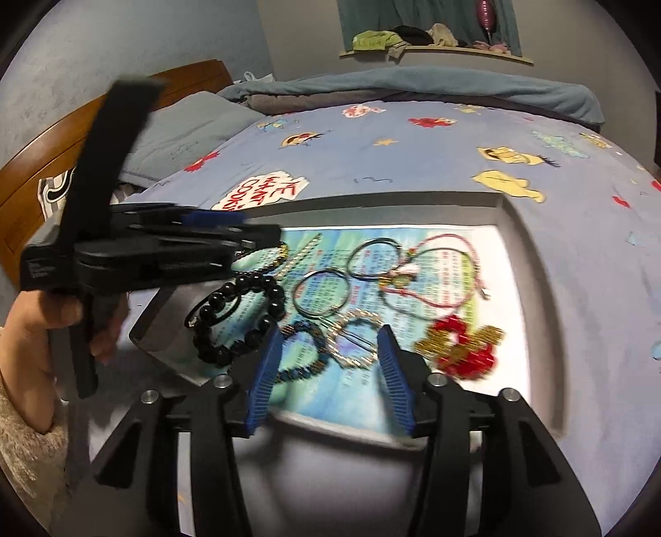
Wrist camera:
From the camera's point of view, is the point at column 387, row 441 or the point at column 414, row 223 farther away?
the point at column 414, row 223

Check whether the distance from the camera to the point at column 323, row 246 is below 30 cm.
yes

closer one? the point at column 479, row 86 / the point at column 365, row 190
the point at column 365, row 190

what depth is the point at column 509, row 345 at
11.8 cm

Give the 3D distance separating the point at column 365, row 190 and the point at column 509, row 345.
24.1 cm

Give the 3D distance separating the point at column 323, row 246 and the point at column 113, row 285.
18.0 cm

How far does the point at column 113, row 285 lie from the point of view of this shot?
8.2 cm

